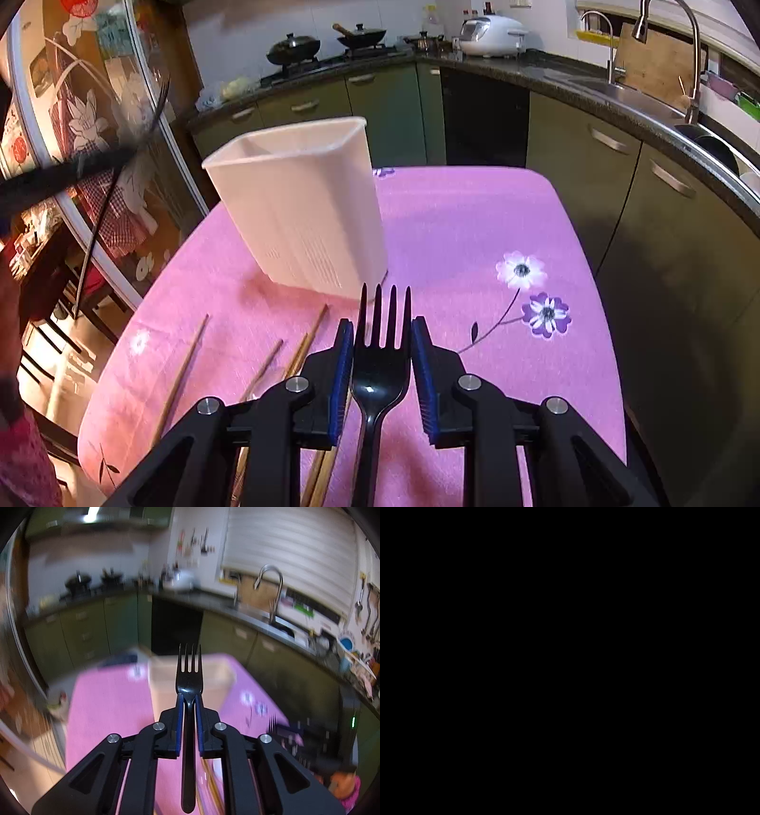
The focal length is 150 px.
which one is more distant the black fork near (188, 678) or the pink tablecloth near (107, 708) -> The pink tablecloth
What distance is the spot at (197, 697) from the camera at? I need it in centimeters. -> 12.0 centimeters
Depth of the spot at (261, 663) from the viewer? I need it in centimeters. -> 81.7 centimeters
Let me know how far beyond the spot at (303, 688) the spot at (169, 603) sits along the viewing direction. I need it in centimeters. -> 49.6 centimeters
depth check: the spot at (131, 681) vs the spot at (159, 622), which is farther -> The spot at (159, 622)
The spot at (71, 607) — depth? I need it in centimeters. -> 92.0 centimeters
